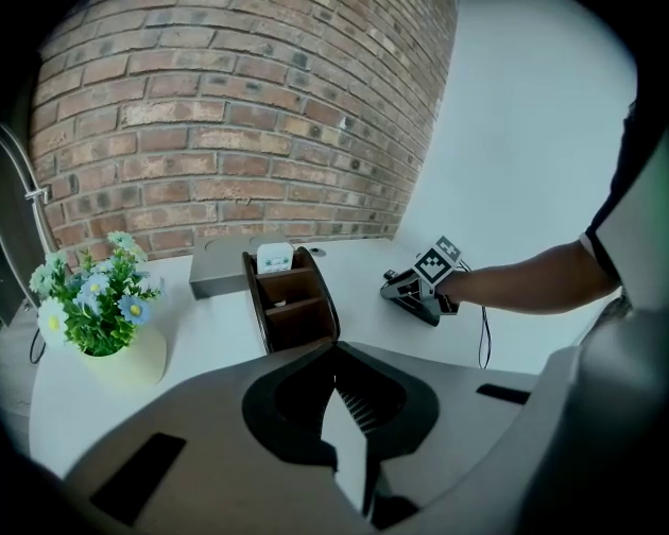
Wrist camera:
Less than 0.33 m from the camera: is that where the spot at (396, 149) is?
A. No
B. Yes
A
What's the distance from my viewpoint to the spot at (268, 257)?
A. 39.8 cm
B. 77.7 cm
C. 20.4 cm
C
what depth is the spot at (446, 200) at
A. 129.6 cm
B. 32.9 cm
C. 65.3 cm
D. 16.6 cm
C
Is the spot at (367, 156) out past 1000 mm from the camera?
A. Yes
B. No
B
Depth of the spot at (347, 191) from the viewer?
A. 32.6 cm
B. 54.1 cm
B
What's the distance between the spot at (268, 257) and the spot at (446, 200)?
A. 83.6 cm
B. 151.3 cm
A
